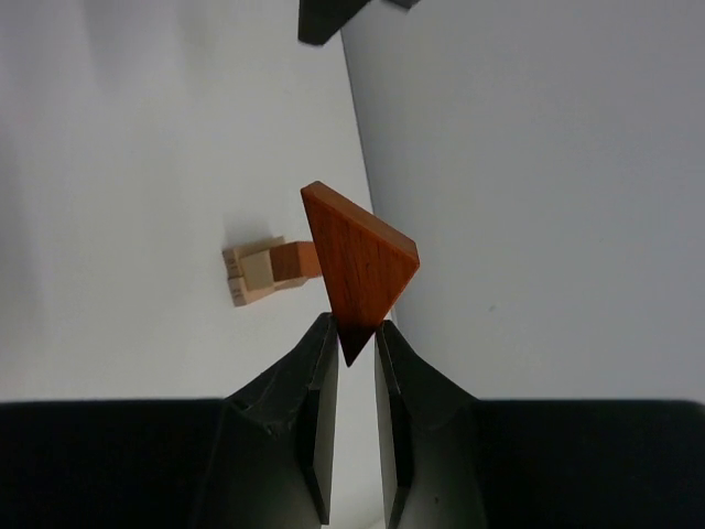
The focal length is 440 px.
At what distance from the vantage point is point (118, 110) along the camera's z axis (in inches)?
12.10

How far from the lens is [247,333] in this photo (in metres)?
0.385

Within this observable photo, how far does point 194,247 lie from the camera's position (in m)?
0.348

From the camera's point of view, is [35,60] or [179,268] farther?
[179,268]

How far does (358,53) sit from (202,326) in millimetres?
578

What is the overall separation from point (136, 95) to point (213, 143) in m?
0.076

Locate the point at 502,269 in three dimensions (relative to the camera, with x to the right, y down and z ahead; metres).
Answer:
(0.216, -0.001, 0.658)

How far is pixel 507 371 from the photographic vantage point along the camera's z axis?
66.6cm

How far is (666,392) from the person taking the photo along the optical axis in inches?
22.63

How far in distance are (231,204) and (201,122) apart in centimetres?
7.4

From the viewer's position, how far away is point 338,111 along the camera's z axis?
618 millimetres

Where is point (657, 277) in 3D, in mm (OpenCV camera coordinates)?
(394, 10, 570)

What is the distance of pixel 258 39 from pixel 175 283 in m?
0.302

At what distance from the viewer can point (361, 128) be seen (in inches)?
28.37

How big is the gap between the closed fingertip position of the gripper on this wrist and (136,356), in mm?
207

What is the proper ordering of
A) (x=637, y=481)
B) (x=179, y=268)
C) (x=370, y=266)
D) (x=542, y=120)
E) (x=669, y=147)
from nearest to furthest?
(x=637, y=481) < (x=370, y=266) < (x=179, y=268) < (x=669, y=147) < (x=542, y=120)

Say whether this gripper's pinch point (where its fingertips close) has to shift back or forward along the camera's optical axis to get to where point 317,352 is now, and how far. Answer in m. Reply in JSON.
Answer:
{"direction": "back", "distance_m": 0.038}

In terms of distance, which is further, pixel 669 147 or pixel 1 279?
pixel 669 147

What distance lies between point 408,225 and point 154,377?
497mm

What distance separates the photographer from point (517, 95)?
0.628 m

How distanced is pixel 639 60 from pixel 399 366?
65.2 centimetres

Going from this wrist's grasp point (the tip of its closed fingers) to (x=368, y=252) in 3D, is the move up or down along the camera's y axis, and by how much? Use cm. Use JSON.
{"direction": "up", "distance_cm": 2.7}

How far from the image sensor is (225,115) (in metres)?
0.405

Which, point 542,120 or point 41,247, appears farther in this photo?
point 542,120

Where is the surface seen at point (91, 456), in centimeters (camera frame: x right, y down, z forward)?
(-2.0, 1.4, 3.2)

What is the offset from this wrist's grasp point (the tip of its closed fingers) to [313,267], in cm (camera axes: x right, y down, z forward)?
(-3.6, -2.4, 21.2)

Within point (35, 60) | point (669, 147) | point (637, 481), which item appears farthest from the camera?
point (669, 147)
